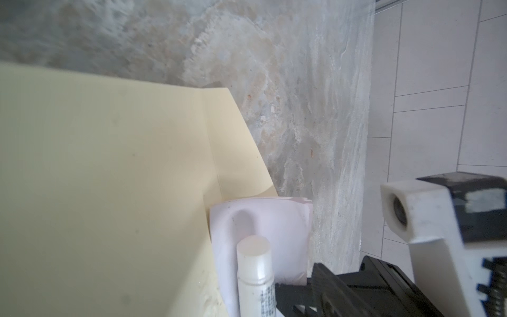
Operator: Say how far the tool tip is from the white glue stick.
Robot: 0.022m
